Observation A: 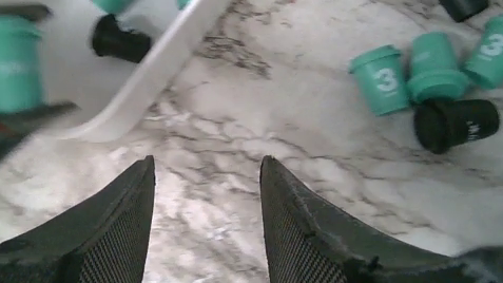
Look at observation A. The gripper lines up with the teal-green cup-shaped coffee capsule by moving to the right.
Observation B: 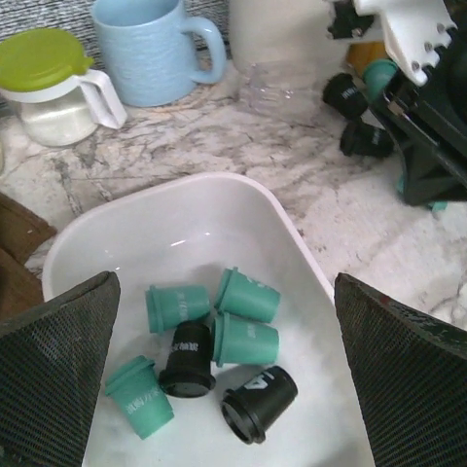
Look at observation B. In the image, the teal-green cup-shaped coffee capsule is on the left.
